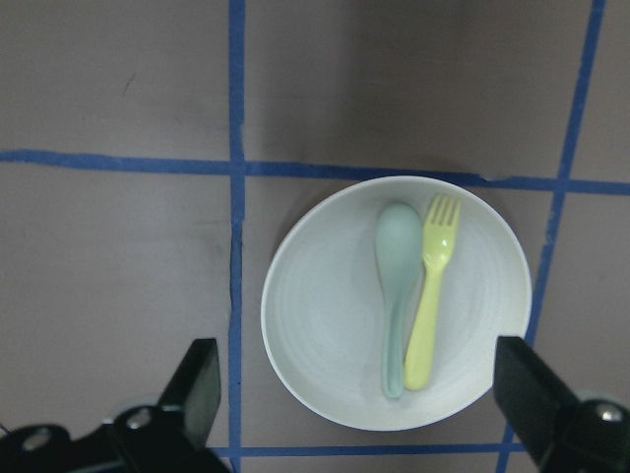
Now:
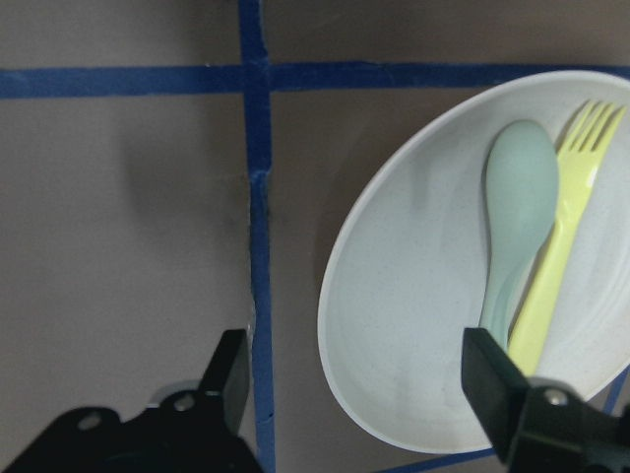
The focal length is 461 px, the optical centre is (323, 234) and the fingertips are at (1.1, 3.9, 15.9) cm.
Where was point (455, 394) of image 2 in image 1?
[368, 389]
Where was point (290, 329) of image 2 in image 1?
[253, 323]
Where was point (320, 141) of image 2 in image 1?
[273, 204]
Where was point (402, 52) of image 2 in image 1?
[321, 158]
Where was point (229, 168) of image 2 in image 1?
[220, 217]
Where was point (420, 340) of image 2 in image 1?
[341, 343]
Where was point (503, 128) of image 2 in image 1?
[387, 206]
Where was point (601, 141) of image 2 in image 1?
[453, 220]
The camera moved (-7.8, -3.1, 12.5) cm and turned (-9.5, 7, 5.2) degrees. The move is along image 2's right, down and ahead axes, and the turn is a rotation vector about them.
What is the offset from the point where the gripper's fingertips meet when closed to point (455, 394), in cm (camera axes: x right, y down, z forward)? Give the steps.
Same point in image 1: (368, 389)
Lens distortion: small
With the camera's turn undone = (368, 389) rotated by (9.5, -7, -5.2) degrees = (321, 305)
Parallax in x = 321 - 455 = -134 px
Pixels from centre = 321 - 323 = -2 px
Depth = (focal length · move right - pixels from centre · move ahead) / parallax = (461 · (-7.8) - (-2) · 12.5) / (-134) = (-3595.8 - (-25)) / (-134) = -3570.8 / (-134) = 26.6 cm
Right of the camera = (x - centre x) · depth / focal length = (455 - 323) · 26.6 / 461 = 7.6 cm
Down from the camera = (y - centre y) · depth / focal length = (394 - 234) · 26.6 / 461 = 9.2 cm
Offset = (right, down, depth) - fingertips = (7.6, 9.2, 26.6) - (1.1, 3.9, 15.9) = (6.5, 5.3, 10.7) cm
Would the fingertips close on that exact spot? no
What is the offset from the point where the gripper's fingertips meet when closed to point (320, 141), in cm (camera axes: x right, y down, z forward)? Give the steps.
Same point in image 1: (273, 204)
Lens distortion: small
With the camera's turn undone = (273, 204) rotated by (9.5, -7, -5.2) degrees = (207, 132)
Parallax in x = 207 - 320 = -113 px
Pixels from centre = 207 - 323 = -116 px
Depth = (focal length · move right - pixels from centre · move ahead) / parallax = (461 · (-7.8) - (-116) · 12.5) / (-113) = (-3595.8 - (-1450)) / (-113) = -2145.8 / (-113) = 19.0 cm
Right of the camera = (x - centre x) · depth / focal length = (320 - 323) · 19.0 / 461 = -0.1 cm
Down from the camera = (y - centre y) · depth / focal length = (141 - 234) · 19.0 / 461 = -3.8 cm
Offset = (right, down, depth) - fingertips = (-0.1, -3.8, 19.0) - (1.1, 3.9, 15.9) = (-1.2, -7.7, 3.1) cm
Would the fingertips close on that exact spot? no
